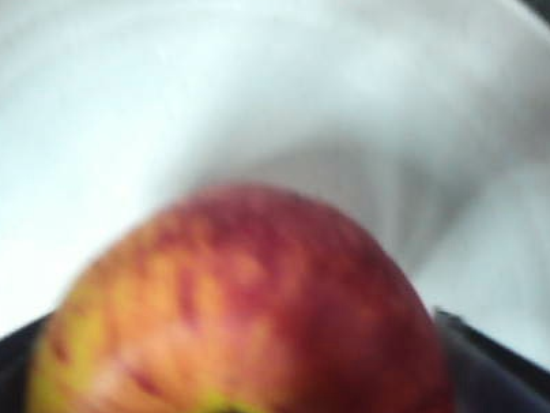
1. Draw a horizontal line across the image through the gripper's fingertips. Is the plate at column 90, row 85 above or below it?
above
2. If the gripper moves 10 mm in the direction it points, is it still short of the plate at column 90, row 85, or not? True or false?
true
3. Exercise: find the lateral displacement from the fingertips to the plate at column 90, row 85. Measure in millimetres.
left 39 mm
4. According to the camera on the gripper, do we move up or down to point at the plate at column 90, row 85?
up
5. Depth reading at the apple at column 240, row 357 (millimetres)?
85 mm
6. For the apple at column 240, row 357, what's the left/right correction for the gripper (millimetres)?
left 3 mm
